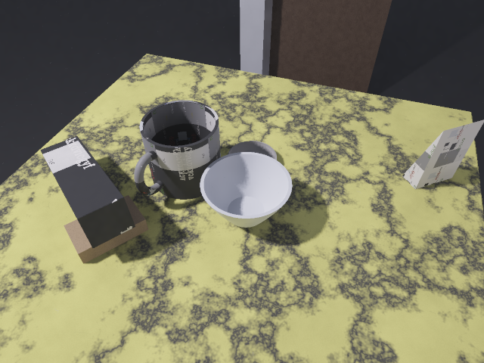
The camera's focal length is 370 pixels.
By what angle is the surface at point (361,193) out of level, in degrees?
0
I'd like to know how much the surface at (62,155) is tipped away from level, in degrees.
10
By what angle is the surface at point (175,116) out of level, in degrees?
90
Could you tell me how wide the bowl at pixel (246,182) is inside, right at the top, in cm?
9
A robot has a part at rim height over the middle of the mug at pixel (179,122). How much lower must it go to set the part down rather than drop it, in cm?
7
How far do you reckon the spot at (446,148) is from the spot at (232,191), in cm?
24
